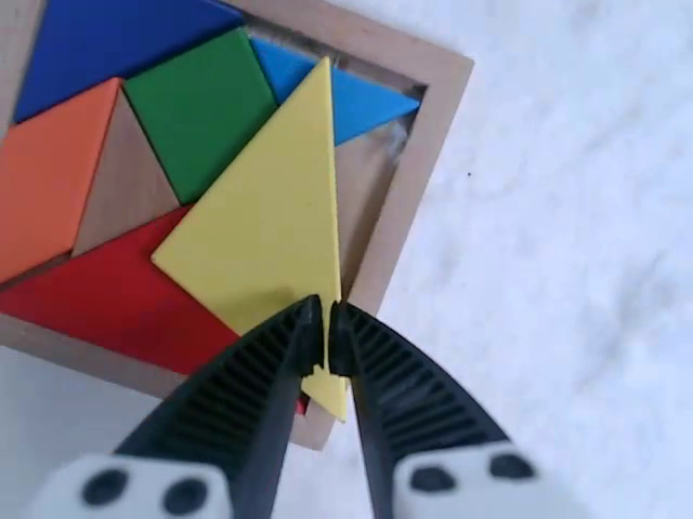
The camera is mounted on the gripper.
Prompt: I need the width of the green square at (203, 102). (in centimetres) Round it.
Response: 4 centimetres

